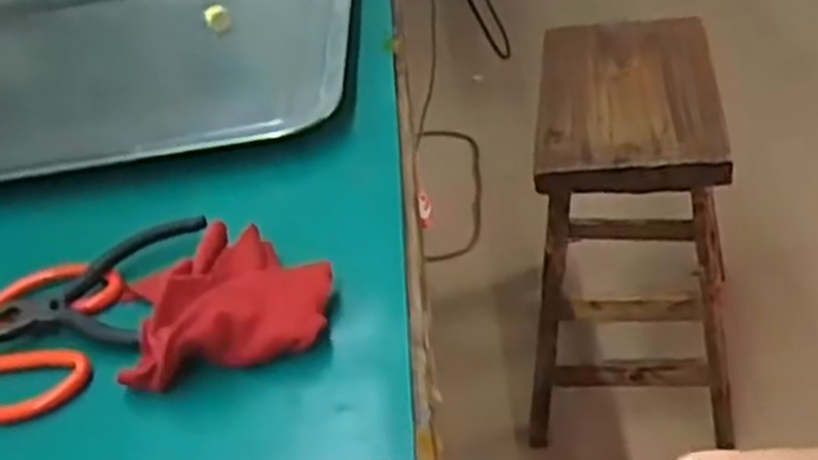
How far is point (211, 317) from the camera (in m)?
0.395
